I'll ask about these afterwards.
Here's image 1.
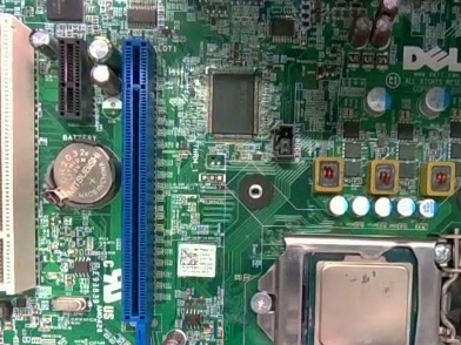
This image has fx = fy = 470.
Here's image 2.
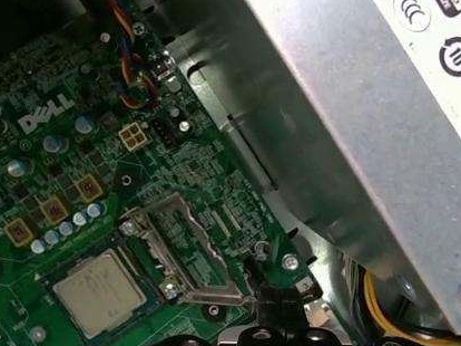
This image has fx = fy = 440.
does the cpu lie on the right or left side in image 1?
right

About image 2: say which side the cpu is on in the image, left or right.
left

